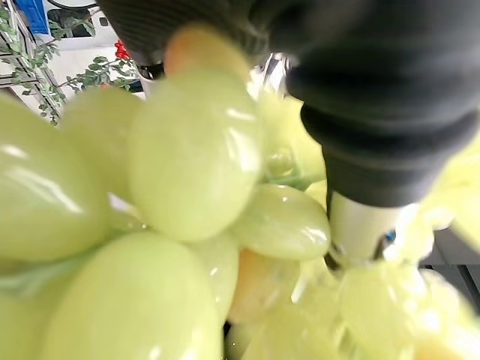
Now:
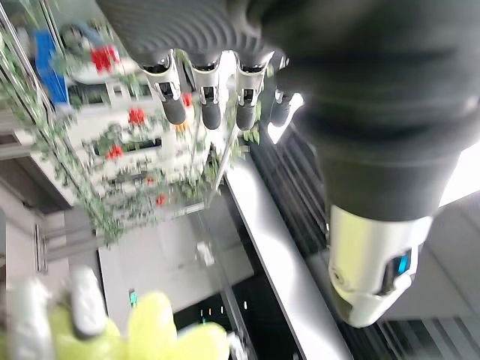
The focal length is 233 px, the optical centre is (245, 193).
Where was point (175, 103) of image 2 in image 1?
moved
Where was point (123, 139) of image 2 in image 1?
[111, 75]
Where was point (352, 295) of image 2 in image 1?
moved
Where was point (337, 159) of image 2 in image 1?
on the gripper
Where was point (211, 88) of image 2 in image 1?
moved
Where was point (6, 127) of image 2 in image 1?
out of view
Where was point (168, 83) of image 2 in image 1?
moved
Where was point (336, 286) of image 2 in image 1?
moved
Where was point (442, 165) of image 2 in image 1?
on the gripper
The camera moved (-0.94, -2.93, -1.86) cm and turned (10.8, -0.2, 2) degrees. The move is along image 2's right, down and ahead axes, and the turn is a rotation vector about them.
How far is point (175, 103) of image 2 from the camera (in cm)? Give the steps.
In image 1: it moved, so can't triangulate
Depth by eye ≈ 16.3 cm
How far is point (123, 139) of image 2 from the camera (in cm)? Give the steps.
In image 1: (111, 75)
Lens distortion: small
Without the rotation = (111, 75) rotated by (-10.8, 0.2, -2) degrees = (118, 130)
Shift in y = 130 - 139 = -9 px, too small to triangulate
Depth by eye ≈ 108.1 cm
